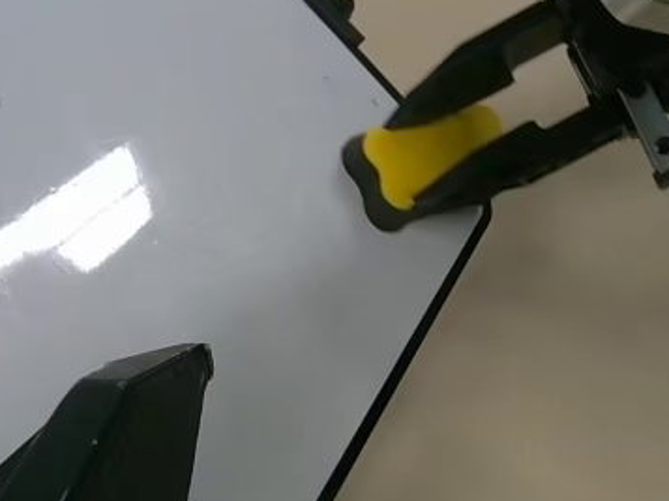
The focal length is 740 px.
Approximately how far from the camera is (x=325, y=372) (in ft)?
0.744

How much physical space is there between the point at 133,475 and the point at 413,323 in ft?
0.609

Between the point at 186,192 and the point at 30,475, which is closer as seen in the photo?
the point at 30,475

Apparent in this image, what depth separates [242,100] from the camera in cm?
25.6

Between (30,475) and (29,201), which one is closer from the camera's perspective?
(30,475)

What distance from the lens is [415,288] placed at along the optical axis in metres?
0.262

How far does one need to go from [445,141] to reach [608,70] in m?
0.064

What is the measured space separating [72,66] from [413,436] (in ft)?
0.494

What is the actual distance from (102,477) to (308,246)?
17.9 cm

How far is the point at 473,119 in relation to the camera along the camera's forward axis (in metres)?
0.273

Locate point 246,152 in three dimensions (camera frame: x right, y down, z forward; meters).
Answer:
(-0.028, -0.031, 0.248)

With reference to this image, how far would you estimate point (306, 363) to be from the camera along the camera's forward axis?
8.83 inches

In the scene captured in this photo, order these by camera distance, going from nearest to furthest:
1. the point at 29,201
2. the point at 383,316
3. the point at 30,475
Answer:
1. the point at 30,475
2. the point at 29,201
3. the point at 383,316

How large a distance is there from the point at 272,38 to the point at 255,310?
0.108 metres

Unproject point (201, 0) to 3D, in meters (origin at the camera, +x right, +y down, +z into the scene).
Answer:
(-0.045, -0.085, 0.264)

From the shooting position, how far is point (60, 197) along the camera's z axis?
0.205 metres

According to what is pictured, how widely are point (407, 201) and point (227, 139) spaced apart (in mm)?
63

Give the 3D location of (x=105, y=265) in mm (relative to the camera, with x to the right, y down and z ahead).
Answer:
(-61, 4, 204)

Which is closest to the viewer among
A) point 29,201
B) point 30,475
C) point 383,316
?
point 30,475

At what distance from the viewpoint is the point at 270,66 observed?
0.270 meters

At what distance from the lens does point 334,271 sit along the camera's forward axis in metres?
0.246

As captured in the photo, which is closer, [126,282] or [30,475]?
[30,475]

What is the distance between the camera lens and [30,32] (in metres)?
0.222
